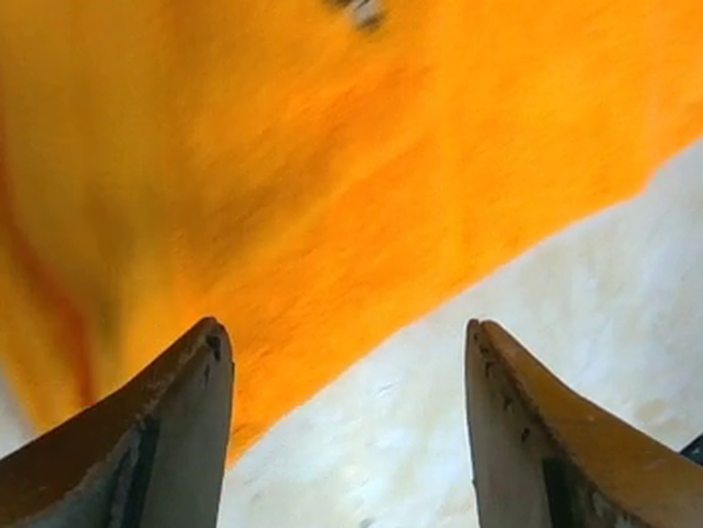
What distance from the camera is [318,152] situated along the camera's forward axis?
0.170 metres

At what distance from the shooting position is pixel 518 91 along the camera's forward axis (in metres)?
0.206

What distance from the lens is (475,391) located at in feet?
0.455

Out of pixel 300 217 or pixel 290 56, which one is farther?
pixel 300 217

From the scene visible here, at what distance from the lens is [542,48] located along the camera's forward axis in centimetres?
20.5

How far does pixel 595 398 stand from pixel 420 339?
0.122 m

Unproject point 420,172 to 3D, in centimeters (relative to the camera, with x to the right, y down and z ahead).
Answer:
(1.6, -2.1, 19.5)

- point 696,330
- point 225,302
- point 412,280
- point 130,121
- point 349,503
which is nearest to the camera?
point 130,121

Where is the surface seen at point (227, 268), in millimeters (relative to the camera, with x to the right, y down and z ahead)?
(-25, 1, 168)

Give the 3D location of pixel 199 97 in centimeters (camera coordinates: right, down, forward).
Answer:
(-2.6, -2.8, 14.4)

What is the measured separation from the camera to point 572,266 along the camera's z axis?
0.286 meters

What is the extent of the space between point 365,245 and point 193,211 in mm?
49

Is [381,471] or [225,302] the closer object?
[225,302]

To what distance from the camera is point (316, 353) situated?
196 mm

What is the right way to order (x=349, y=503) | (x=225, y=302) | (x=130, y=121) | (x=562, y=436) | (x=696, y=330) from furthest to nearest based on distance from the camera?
(x=696, y=330) > (x=349, y=503) > (x=225, y=302) > (x=130, y=121) > (x=562, y=436)

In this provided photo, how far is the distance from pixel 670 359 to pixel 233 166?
0.888 feet

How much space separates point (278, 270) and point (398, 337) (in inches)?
2.63

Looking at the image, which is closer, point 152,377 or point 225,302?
point 152,377

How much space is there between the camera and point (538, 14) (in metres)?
0.199

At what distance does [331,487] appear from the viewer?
9.39 inches

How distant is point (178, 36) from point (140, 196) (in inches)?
1.12

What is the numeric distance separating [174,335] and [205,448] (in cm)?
5.1

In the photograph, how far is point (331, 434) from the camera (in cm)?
23.0
